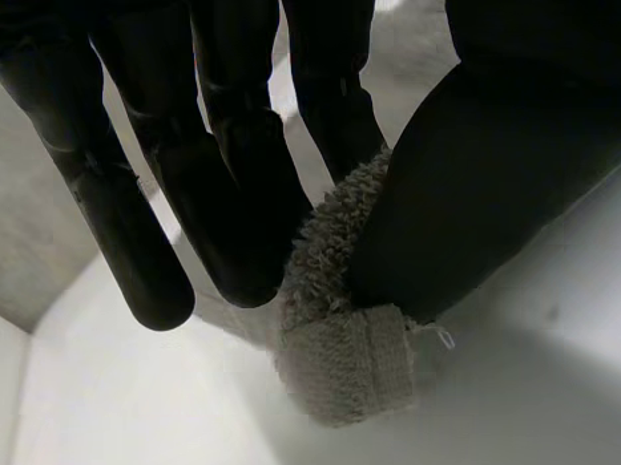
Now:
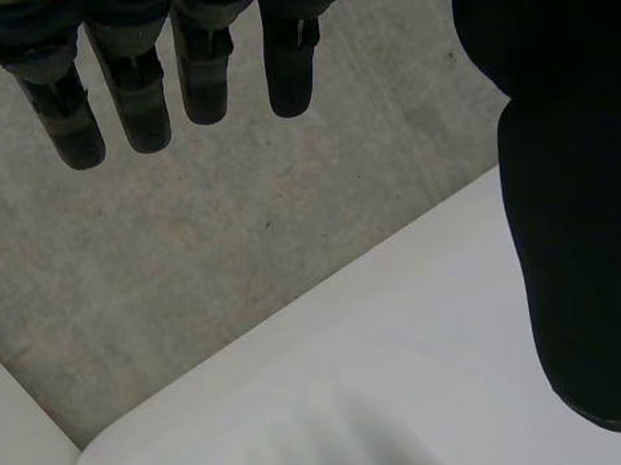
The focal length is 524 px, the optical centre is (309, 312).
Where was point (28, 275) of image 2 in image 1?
out of view
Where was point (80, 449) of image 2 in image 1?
[29, 333]
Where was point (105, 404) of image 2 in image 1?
[41, 286]
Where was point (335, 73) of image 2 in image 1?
out of view
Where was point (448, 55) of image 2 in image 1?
out of view
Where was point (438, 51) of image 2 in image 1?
out of view
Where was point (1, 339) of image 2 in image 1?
out of view
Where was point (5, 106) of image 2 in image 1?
out of view
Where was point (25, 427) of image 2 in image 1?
out of view
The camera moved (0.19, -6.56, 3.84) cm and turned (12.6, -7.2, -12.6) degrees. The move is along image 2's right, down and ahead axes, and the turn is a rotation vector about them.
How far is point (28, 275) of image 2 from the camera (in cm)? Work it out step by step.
Same point in image 1: out of view, so can't triangulate
Depth ≈ 60.4 cm
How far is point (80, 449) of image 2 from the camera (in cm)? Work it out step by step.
Same point in image 1: (29, 333)
Lens distortion: small
Corrected for the turn = (29, 333) rotated by (-12.6, 7.2, 12.6) degrees = (94, 393)
Disparity in y = 393 - 449 = -56 px
Pixels from centre = 393 - 312 = 81 px
Depth = (focal length · move down - pixels from centre · move ahead) / disparity = (524 · (-6.56) - 81 · 3.84) / (-56) = (-3437.44 - 311.04) / (-56) = -3748.48 / (-56) = 66.9 cm
